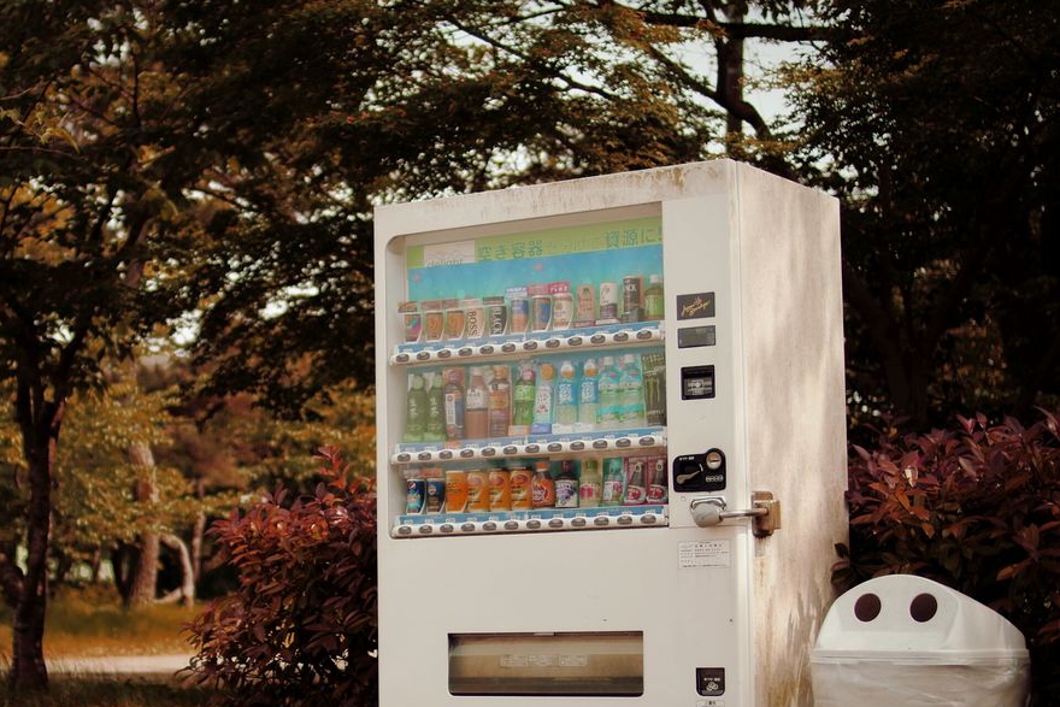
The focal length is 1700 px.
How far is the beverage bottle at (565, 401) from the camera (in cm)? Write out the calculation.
Opposite edges: (567, 359), (565, 433)
Actual size ≈ 33.5 cm
Size in pixels = √((567 − 565)² + (433 − 359)²) = 74 px
Depth = focal length × actual size / size in pixels = 1700 × 33.5 / 74 = 769.6 cm
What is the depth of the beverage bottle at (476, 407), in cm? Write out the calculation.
Opposite edges: (476, 366), (476, 439)
Actual size ≈ 34.0 cm
Size in pixels = 439 − 366 = 73 px
Depth = focal length × actual size / size in pixels = 1700 × 34.0 / 73 = 791.8 cm
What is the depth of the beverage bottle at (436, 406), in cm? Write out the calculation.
Opposite edges: (434, 370), (435, 442)
Actual size ≈ 33.7 cm
Size in pixels = √((435 − 434)² + (442 − 370)²) = 72 px
Depth = focal length × actual size / size in pixels = 1700 × 33.7 / 72 = 795.7 cm
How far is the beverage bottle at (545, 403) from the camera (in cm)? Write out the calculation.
Opposite edges: (548, 362), (541, 434)
Actual size ≈ 33.2 cm
Size in pixels = √((548 − 541)² + (434 − 362)²) = 72 px
Depth = focal length × actual size / size in pixels = 1700 × 33.2 / 72 = 783.9 cm
